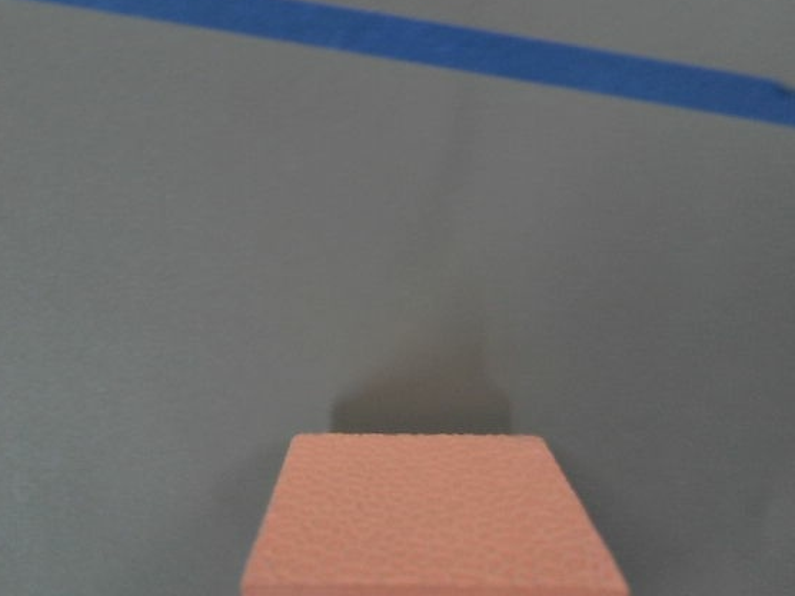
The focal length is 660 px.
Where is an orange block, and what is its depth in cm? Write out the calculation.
Position in the image: (373, 513)
Edges: (266, 515), (586, 515)
Apparent size = 586 - 266 = 320 px
Actual size ≈ 5.8 cm
Depth = focal length · actual size / apparent size = 660 · 5.8 / 320 = 12.0 cm
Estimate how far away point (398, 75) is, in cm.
16.0
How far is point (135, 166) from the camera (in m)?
0.17
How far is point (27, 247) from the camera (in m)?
0.17
